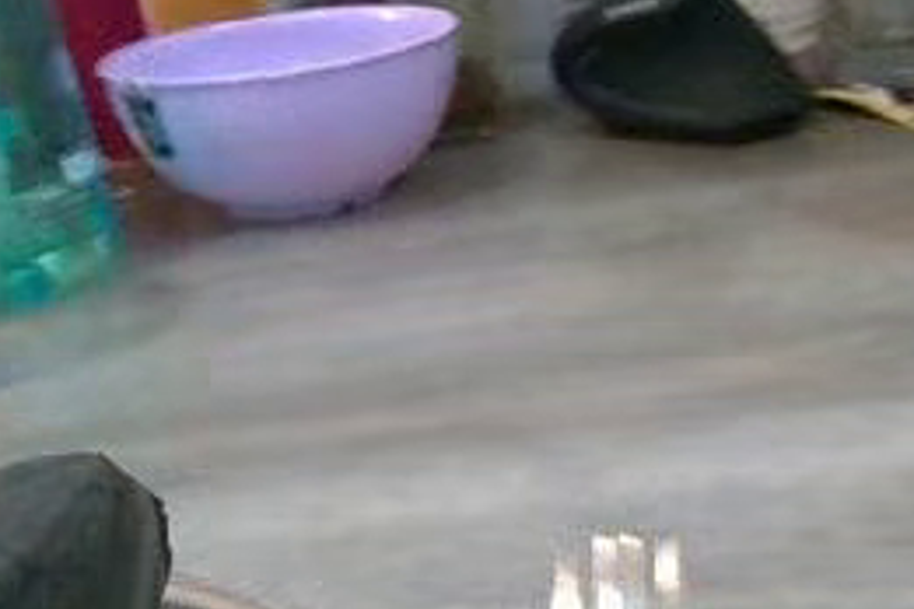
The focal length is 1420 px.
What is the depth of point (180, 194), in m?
0.610
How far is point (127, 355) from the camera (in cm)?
44.8
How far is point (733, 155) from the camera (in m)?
0.566
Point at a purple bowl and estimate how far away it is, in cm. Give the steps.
Position in the image: (285, 113)
Edges: (133, 138), (449, 93)
Size in the image = sqrt((449 - 133)**2 + (138 - 93)**2) = 319 px
Physical size ~ 12.0 cm
Depth = focal length * physical size / size in the image = 1420 * 12.0 / 319 = 53.4 cm
